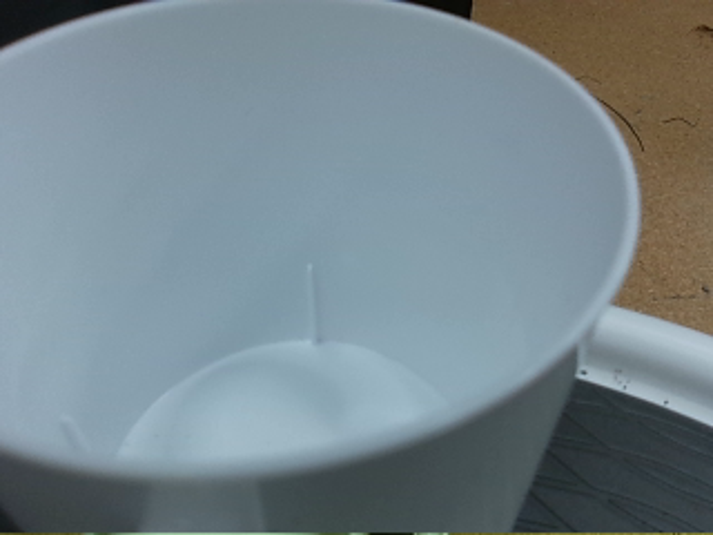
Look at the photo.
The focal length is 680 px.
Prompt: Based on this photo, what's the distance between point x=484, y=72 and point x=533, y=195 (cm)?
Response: They're about 1.6 cm apart.

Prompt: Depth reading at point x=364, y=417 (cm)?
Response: Depth: 12.3 cm.

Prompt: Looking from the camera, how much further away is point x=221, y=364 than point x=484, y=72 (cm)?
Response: 4.4 cm farther.

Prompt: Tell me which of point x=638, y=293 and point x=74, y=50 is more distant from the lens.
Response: That would be point x=638, y=293.

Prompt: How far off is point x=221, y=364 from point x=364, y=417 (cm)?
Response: That's roughly 2.9 cm.

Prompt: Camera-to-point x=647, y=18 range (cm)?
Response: Depth: 76.2 cm.

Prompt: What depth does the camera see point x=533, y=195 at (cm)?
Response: It's roughly 8.6 cm from the lens.

